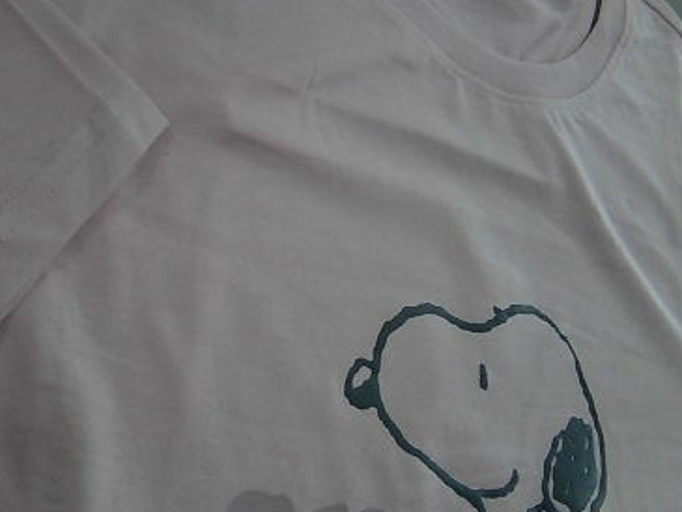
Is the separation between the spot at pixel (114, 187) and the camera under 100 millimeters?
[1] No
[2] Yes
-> [1] No
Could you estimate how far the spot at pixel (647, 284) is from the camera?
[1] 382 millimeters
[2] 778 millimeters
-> [1] 382 millimeters
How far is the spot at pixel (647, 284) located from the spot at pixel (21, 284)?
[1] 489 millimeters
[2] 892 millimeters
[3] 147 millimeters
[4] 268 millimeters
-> [4] 268 millimeters
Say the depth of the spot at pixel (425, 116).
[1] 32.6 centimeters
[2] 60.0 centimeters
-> [1] 32.6 centimeters
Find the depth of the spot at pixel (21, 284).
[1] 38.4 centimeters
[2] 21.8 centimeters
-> [2] 21.8 centimeters
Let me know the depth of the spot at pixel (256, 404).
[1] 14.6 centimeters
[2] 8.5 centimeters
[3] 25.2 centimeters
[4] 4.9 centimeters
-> [3] 25.2 centimeters
